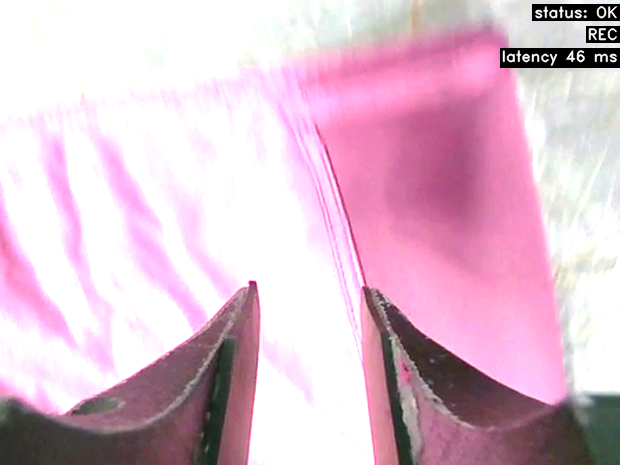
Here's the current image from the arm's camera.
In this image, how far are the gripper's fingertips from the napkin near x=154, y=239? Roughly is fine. 7 cm
